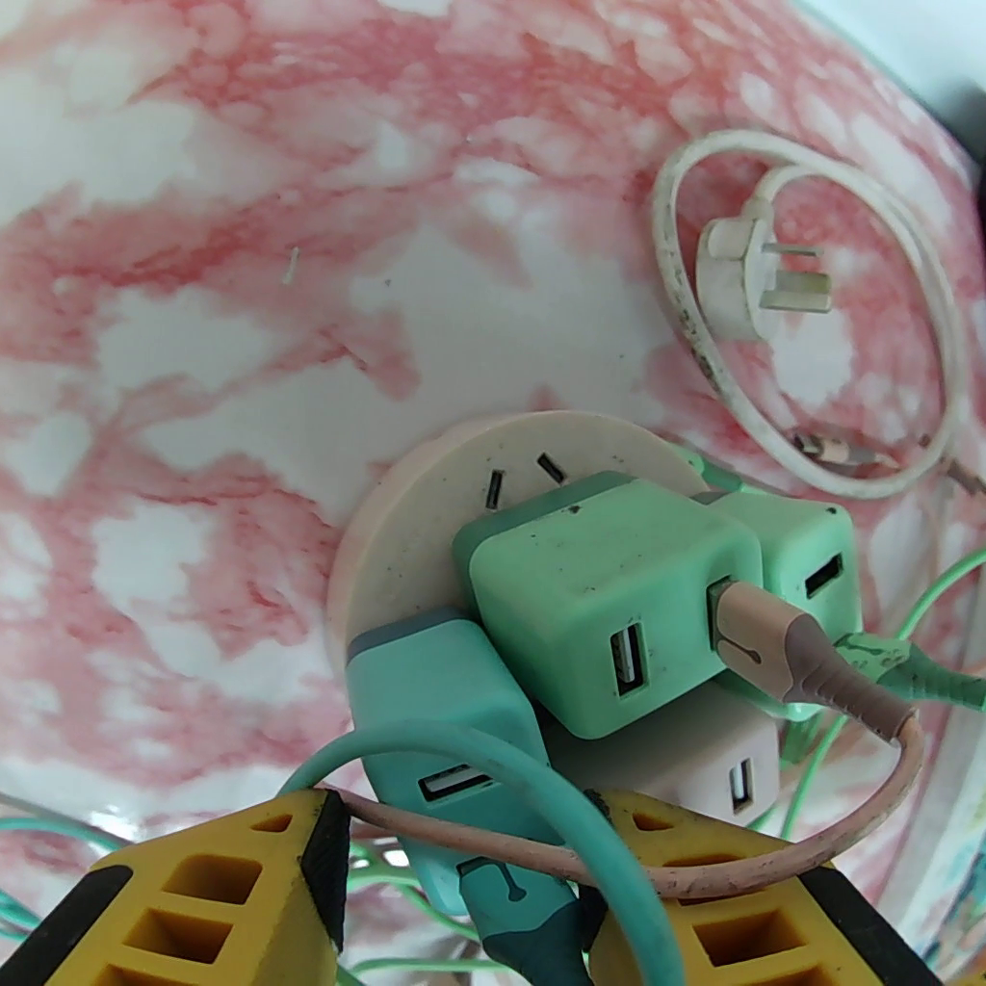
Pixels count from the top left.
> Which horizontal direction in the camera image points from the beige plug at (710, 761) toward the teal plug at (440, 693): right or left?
left
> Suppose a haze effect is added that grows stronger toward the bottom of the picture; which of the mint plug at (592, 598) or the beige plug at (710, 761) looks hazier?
the beige plug
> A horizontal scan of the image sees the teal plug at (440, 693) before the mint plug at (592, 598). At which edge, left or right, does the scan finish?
right
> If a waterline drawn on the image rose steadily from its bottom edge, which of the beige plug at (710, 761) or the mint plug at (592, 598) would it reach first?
the beige plug
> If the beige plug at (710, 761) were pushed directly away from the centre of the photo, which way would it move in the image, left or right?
right
